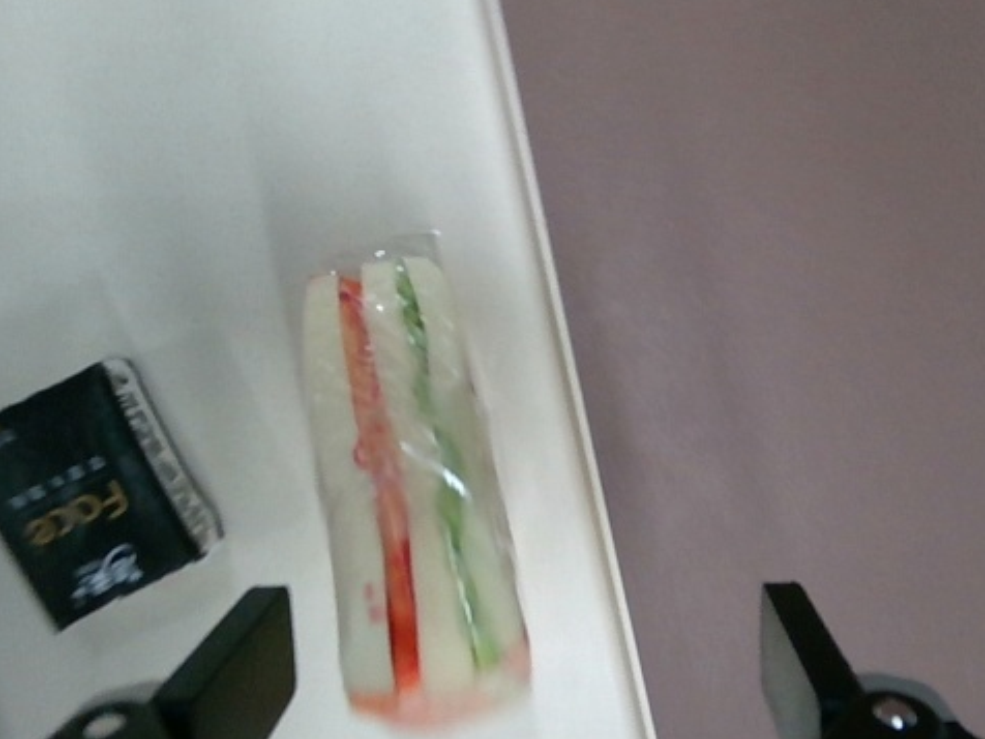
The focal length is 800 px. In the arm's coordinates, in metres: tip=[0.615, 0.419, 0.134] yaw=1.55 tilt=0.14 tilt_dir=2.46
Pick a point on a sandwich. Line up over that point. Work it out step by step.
Sandwich: at (410, 493)
Where the gripper would land: (528, 456)
Gap right in the image ≈ -0.031 m
Gap up in the image ≈ 0.006 m (measured in the arm's xy plane; from this camera angle, the point appears below the landing spot)
Image right, in the arm's axes = (cos(yaw), sin(yaw)) = (cos(1.55), sin(1.55)) = (0.021, 1.000)
Image up, in the arm's axes = (-sin(yaw), cos(yaw)) = (-1.000, 0.021)
Move = gap right × image right + gap up × image up = -0.031 × (0.021, 1.000) + 0.006 × (-1.000, 0.021) = (-0.007, -0.031) m
New position = tip + move = (0.615, 0.419) + (-0.007, -0.031) = (0.608, 0.388) m
Length of the move = √((-0.007)² + (-0.031)²) = 0.032 m
Lined up already (within 0.02 m)? 0.032 ≥ 0.02, so no
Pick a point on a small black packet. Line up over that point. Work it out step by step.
Small black packet: at (83, 493)
Where the gripper would land: (528, 456)
Gap right in the image ≈ -0.141 m
Gap up in the image ≈ -0.002 m
Image right, in the arm's axes = (cos(yaw), sin(yaw)) = (cos(1.55), sin(1.55)) = (0.021, 1.000)
Image up, in the arm's axes = (-sin(yaw), cos(yaw)) = (-1.000, 0.021)
Move = gap right × image right + gap up × image up = -0.141 × (0.021, 1.000) + (-0.002) × (-1.000, 0.021) = (-0.001, -0.141) m
New position = tip + move = (0.615, 0.419) + (-0.001, -0.141) = (0.614, 0.278) m
Length of the move = √((-0.001)² + (-0.141)²) = 0.141 m
Lined up already (within 0.02 m)? 0.141 ≥ 0.02, so no
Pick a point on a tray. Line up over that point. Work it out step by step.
Tray: at (160, 87)
Where the gripper would land: (528, 456)
Gap right in the image ≈ -0.127 m
Gap up in the image ≈ 0.134 m
Image right, in the arm's axes = (cos(yaw), sin(yaw)) = (cos(1.55), sin(1.55)) = (0.021, 1.000)
Image up, in the arm's axes = (-sin(yaw), cos(yaw)) = (-1.000, 0.021)
Move = gap right × image right + gap up × image up = -0.127 × (0.021, 1.000) + 0.134 × (-1.000, 0.021) = (-0.137, -0.124) m
New position = tip + move = (0.615, 0.419) + (-0.137, -0.124) = (0.478, 0.295) m
Length of the move = √((-0.137)² + (-0.124)²) = 0.185 m
Lined up already (within 0.02 m)? 0.185 ≥ 0.02, so no
